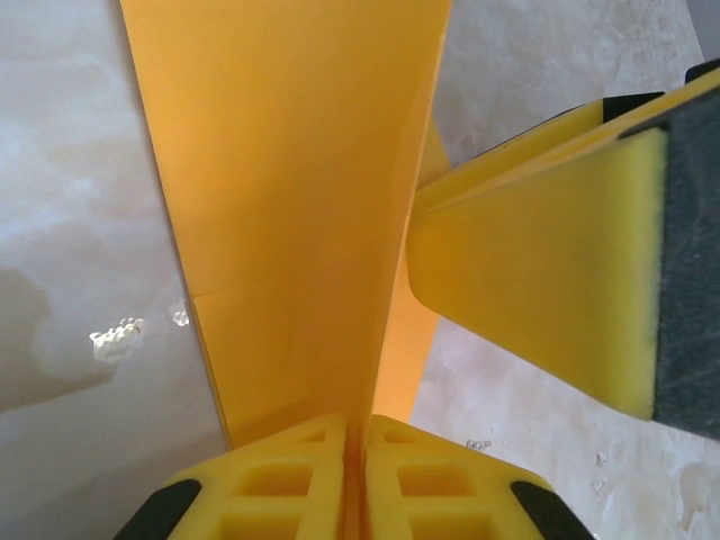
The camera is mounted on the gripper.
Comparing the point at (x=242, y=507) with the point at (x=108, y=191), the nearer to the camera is the point at (x=242, y=507).
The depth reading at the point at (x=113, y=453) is 3.0 inches.
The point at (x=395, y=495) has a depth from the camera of 2.4 inches.
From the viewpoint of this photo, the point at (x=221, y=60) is 4.0 inches away.
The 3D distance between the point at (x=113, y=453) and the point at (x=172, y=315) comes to 1.0 inches.
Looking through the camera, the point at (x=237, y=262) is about 3.8 inches away.
